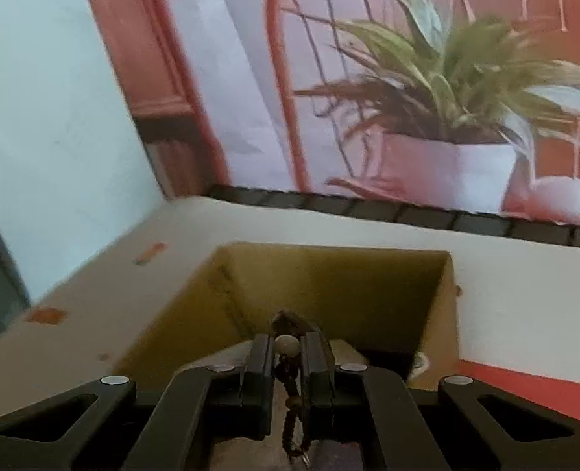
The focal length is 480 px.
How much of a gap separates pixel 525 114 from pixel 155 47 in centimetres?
48.2

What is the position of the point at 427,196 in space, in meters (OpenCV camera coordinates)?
(0.148, -0.042, 0.507)

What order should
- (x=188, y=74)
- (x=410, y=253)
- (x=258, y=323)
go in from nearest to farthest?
(x=410, y=253) < (x=258, y=323) < (x=188, y=74)

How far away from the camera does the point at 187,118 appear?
0.661m

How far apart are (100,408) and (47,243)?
4.752ft

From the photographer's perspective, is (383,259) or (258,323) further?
(258,323)

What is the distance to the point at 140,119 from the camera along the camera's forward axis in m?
0.738

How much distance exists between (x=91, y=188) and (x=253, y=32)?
900mm

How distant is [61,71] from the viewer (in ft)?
3.560

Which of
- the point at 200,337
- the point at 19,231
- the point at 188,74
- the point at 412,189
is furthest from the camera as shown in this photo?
the point at 19,231

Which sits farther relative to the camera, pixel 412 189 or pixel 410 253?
pixel 412 189

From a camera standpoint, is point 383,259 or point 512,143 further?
point 512,143

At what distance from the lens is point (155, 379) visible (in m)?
0.267

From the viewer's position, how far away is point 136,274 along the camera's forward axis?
0.531 metres

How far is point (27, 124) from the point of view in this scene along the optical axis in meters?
1.149

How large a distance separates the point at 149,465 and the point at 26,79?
1.300 meters

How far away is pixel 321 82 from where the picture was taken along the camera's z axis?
0.508 meters

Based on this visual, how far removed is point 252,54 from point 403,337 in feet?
1.256

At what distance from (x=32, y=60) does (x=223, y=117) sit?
30.79 inches

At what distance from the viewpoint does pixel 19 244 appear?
4.398 ft

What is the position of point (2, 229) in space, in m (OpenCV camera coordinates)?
(-0.883, -0.015, 1.308)

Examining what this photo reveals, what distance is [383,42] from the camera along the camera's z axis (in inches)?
17.08

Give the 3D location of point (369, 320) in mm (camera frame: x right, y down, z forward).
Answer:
(51, 54, 305)
